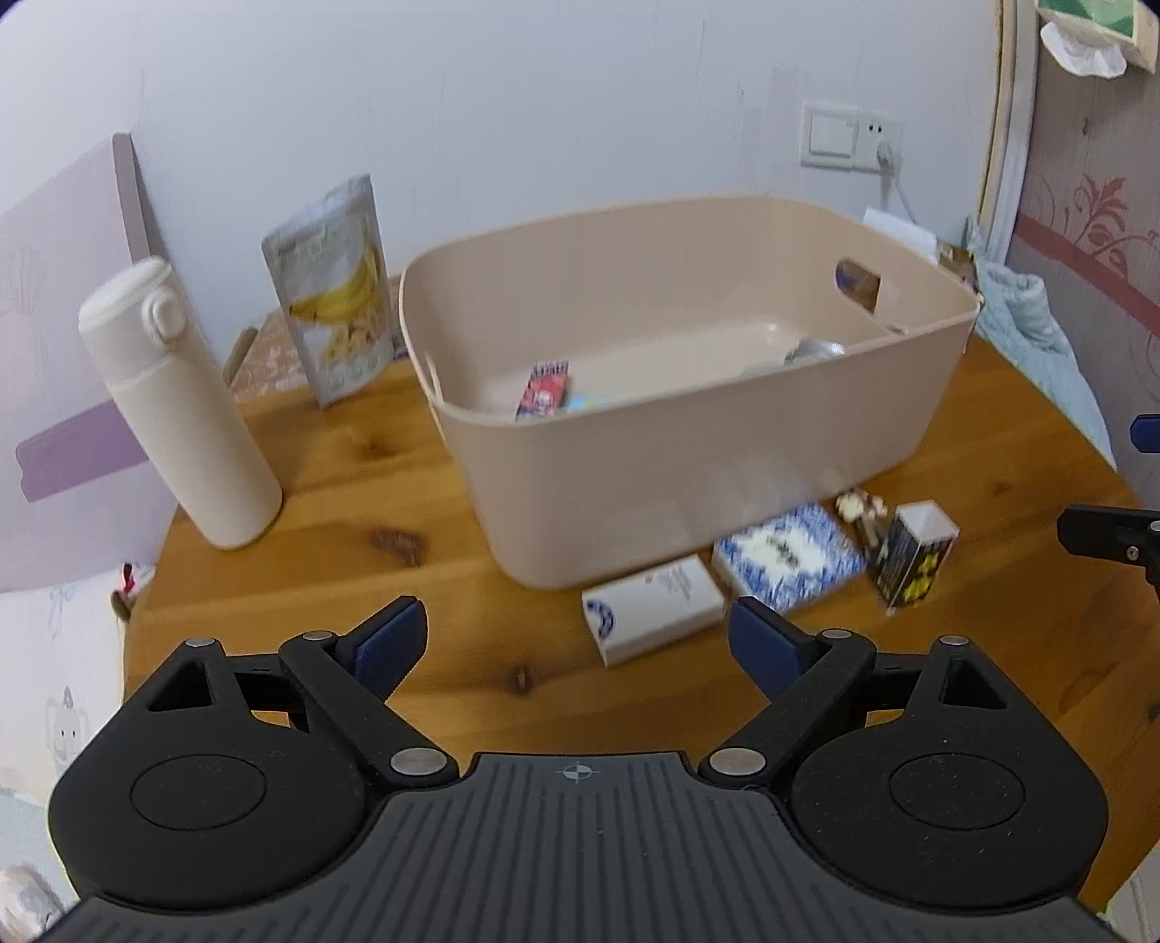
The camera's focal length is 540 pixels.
Question: From the image, estimate how long the white box near (638, 614) really is. Measure in inches.
Answer: 2.4 inches

Question: Do you know how wide the white box near (638, 614) is? Measure in inches.
Answer: 1.4 inches

Question: In this picture, how far from the camera is the white box near (638, 614)? Measure in inches.
Answer: 9.3 inches

